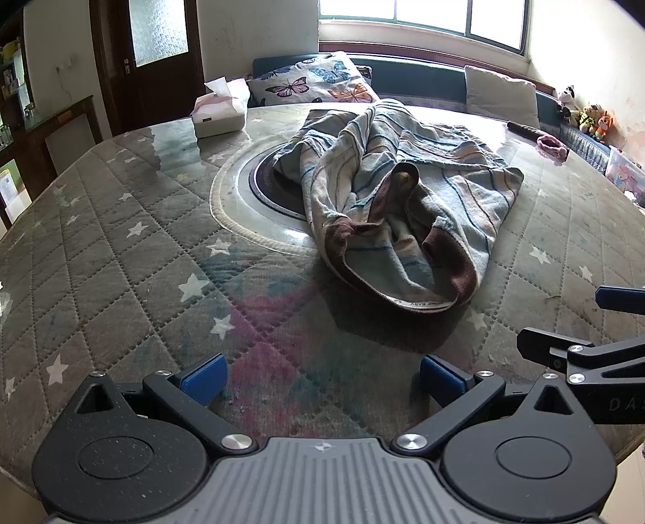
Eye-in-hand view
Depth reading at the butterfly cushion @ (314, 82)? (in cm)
Approximately 131.4 centimetres.

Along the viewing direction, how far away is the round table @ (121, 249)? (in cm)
Approximately 23.2 centimetres.

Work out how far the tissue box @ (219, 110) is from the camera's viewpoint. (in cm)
Approximately 40.0 centimetres.

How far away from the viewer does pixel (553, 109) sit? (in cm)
Approximately 148.9 centimetres.

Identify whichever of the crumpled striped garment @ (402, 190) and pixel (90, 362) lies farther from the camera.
The crumpled striped garment @ (402, 190).

